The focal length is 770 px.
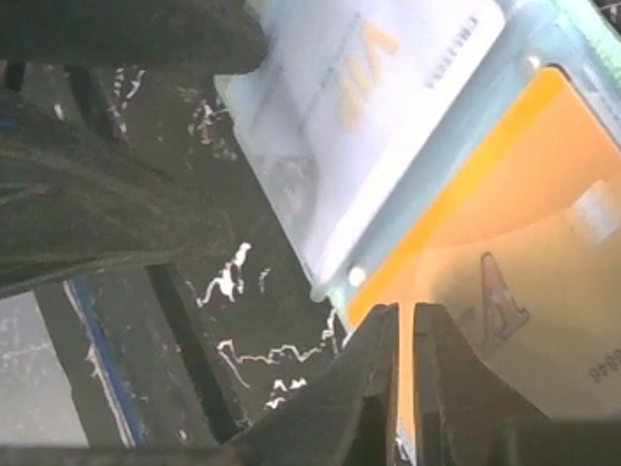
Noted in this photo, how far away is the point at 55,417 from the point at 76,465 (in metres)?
0.419

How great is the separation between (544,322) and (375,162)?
0.174ft

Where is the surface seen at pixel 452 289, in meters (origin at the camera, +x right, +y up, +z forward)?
(0.030, -0.011, 0.154)

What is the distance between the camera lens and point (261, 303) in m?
0.236

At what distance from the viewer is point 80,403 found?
38.4 centimetres

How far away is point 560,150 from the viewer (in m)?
0.128

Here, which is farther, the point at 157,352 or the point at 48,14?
the point at 157,352

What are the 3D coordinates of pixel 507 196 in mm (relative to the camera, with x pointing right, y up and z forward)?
(37, 7, 139)

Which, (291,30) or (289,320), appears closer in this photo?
(291,30)

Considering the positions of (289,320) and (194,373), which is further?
(194,373)

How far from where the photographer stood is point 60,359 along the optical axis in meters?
0.397

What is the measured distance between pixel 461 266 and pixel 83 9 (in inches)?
4.49

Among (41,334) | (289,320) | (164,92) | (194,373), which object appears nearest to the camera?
(289,320)

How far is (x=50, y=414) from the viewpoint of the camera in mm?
433

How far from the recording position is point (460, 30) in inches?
5.57

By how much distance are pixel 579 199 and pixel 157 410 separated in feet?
0.773

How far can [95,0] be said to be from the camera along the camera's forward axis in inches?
7.59

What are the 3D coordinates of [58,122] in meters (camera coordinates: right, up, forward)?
(-0.044, 0.020, 0.144)

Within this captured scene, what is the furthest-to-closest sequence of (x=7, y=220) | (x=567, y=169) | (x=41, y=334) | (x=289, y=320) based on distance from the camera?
(x=41, y=334) > (x=289, y=320) > (x=7, y=220) > (x=567, y=169)

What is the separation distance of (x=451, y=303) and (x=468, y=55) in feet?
0.165

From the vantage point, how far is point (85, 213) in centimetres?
15.2

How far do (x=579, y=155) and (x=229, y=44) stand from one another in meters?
0.103

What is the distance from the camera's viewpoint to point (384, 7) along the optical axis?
158 millimetres
